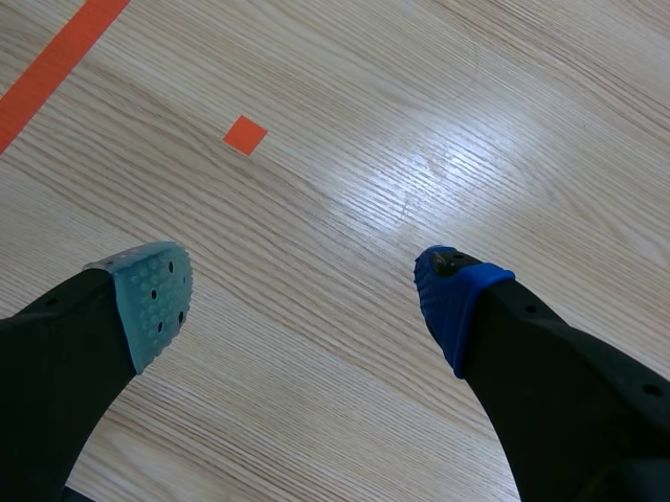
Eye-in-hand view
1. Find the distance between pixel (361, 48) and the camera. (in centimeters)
The depth is 27.9 cm.
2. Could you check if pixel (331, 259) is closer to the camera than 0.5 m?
Yes.
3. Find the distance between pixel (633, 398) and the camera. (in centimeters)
Somewhere near 6.1 cm.
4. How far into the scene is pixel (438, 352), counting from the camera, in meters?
About 0.253 m.
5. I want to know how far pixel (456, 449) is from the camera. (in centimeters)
24.4 cm, roughly.
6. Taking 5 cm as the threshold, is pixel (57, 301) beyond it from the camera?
Yes.
